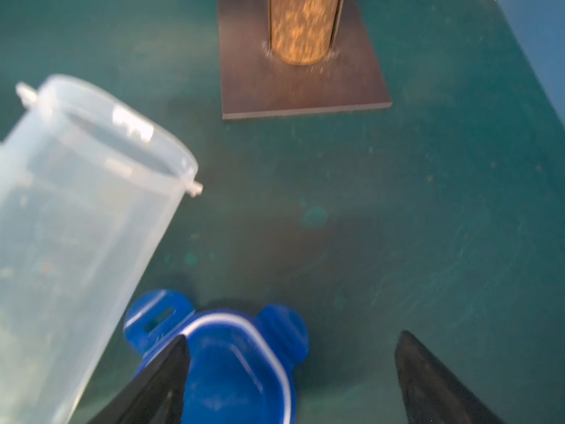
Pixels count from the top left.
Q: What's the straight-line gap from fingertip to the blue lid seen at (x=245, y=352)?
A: 6.1 cm
